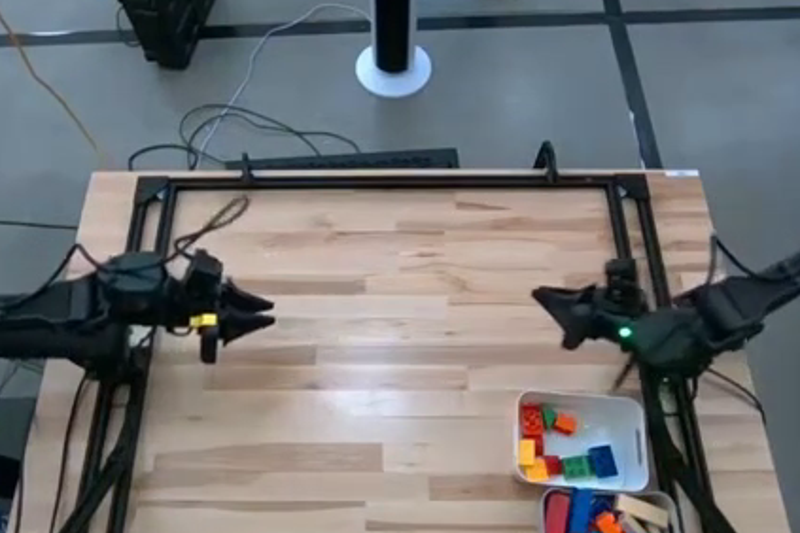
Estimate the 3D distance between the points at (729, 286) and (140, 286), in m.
0.722
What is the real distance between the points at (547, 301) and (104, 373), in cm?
67.4
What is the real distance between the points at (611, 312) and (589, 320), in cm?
6.7
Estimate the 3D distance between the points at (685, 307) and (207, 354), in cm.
60.4
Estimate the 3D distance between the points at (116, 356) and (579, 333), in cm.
66.8
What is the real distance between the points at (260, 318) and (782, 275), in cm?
67.8
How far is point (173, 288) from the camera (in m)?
0.833
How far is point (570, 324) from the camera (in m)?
0.748
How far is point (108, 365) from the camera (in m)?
0.907
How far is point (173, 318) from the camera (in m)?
0.820
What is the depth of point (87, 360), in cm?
89.1
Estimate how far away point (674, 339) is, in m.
0.681
